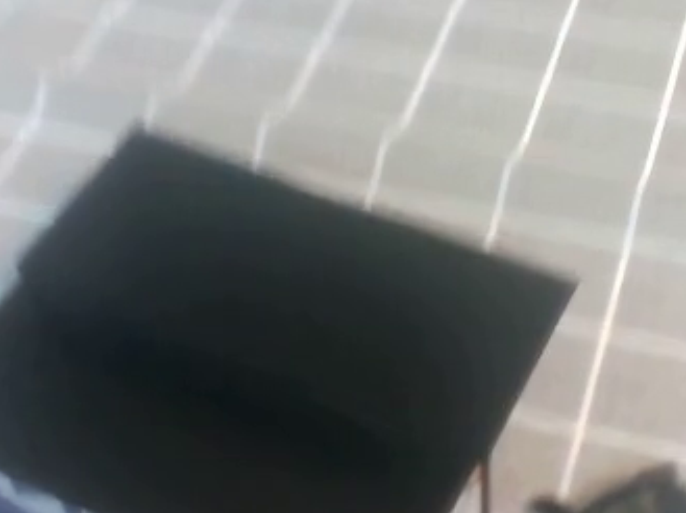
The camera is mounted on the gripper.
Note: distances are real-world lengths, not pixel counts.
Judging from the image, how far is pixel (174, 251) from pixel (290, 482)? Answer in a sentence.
Pixel (174, 251) and pixel (290, 482) are 9.9 cm apart.

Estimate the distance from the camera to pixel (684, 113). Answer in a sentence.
Relative to the camera, pixel (684, 113) sits at a depth of 50.0 cm.

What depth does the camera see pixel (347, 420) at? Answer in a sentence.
From the lens, pixel (347, 420) is about 37.1 cm away.

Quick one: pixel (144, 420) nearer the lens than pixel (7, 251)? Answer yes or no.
Yes

